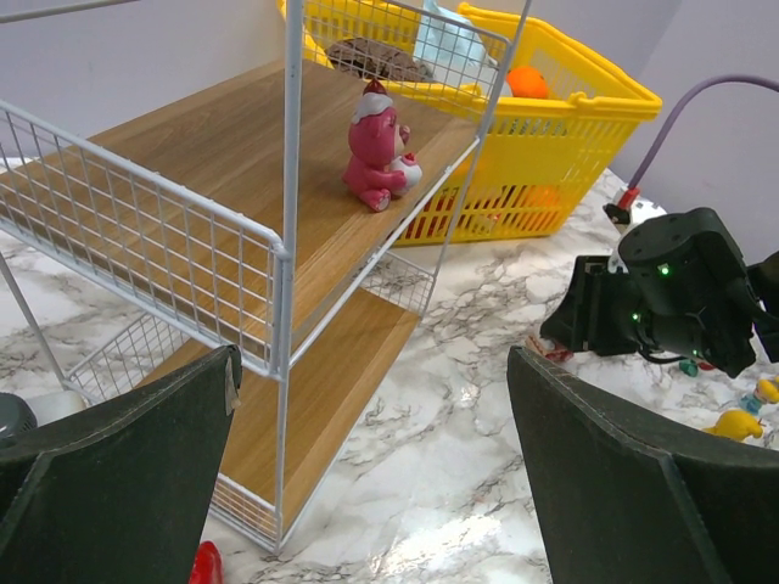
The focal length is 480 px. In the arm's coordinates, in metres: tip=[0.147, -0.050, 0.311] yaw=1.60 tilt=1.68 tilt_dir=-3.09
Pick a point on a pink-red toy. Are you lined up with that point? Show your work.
Pink-red toy: pixel (380, 175)
Where the gripper would land, going straight down: below the picture
Offset right in the picture ≈ 0.005 m
Offset up in the picture ≈ 0.159 m
Picture right, in the arm's axes = (cos(yaw), sin(yaw)) = (cos(1.60), sin(1.60)) = (-0.029, 1.000)
Picture up, in the arm's axes = (-sin(yaw), cos(yaw)) = (-1.000, -0.029)
Move = offset right × picture right + offset up × picture up = 0.005 × (-0.029, 1.000) + 0.159 × (-1.000, -0.029) = (-0.159, 0.000) m
Target = tip + move = (0.147, -0.050) + (-0.159, 0.000) = (-0.012, -0.050) m
Distance to move = √((-0.159)² + 0.000²) = 0.159 m
Lined up (within 0.02 m)? 0.159 ≥ 0.02, so no
